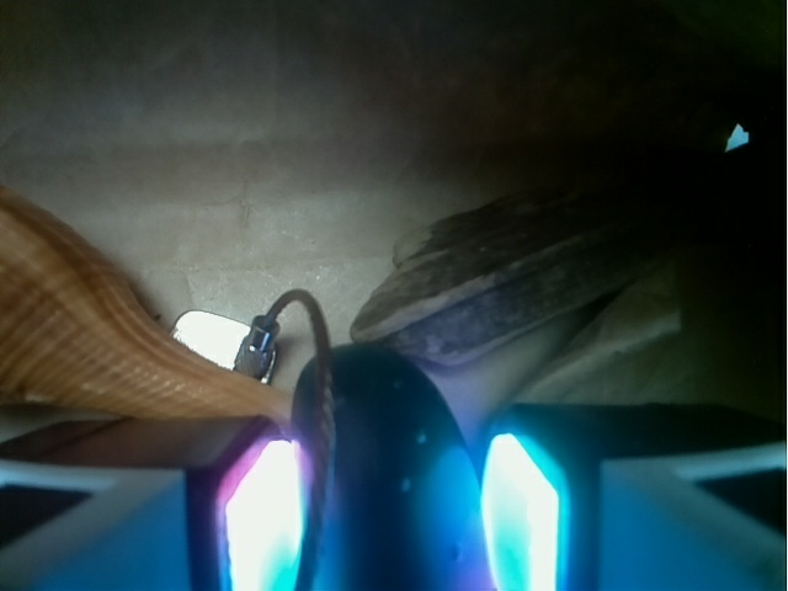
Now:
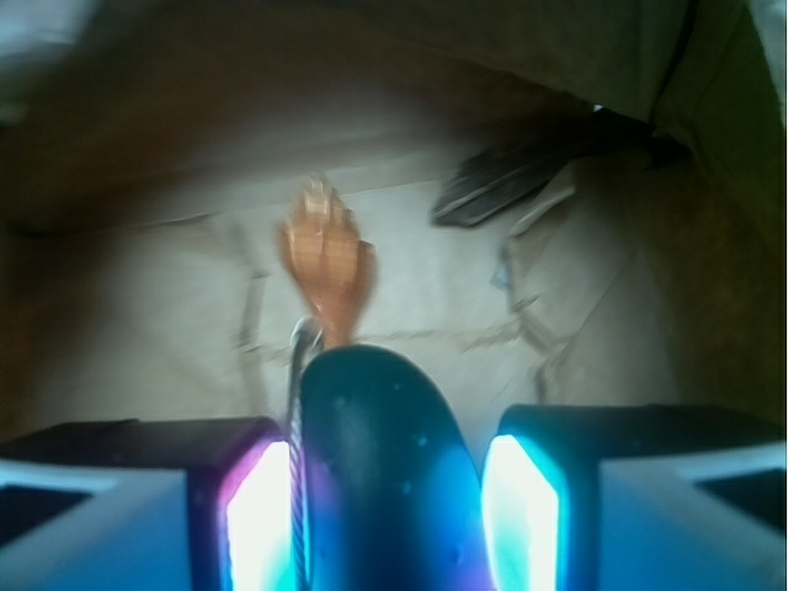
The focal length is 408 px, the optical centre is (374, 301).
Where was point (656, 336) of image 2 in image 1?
out of view
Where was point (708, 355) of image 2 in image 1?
out of view
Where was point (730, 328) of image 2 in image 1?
out of view
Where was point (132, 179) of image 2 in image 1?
out of view
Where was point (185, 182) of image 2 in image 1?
out of view
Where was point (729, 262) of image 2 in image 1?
out of view
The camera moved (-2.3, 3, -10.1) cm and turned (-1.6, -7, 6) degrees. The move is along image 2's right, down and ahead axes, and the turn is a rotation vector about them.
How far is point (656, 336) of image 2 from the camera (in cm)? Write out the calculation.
Match in image 1: out of view, so can't triangulate
Depth ≈ 15.0 cm
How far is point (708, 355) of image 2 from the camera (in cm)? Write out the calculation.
Match in image 1: out of view, so can't triangulate
Depth ≈ 14.0 cm
